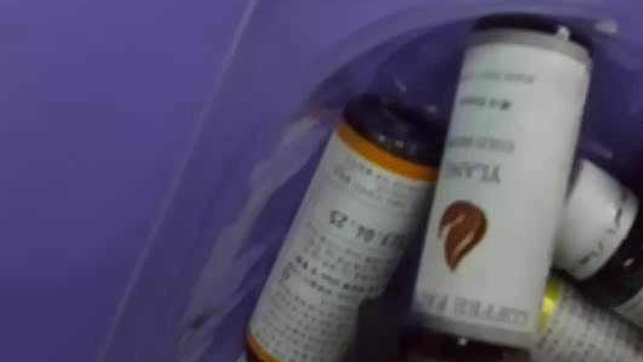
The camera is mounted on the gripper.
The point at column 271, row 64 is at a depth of 19.3 cm.
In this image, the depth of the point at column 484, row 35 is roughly 16.1 cm.
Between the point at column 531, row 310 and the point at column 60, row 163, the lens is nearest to the point at column 531, row 310.
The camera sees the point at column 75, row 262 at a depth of 21.8 cm.
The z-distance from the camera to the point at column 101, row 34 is 19.7 cm.
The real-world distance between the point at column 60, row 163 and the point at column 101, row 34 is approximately 3.2 cm.
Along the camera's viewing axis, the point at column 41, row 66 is 20.2 cm out.
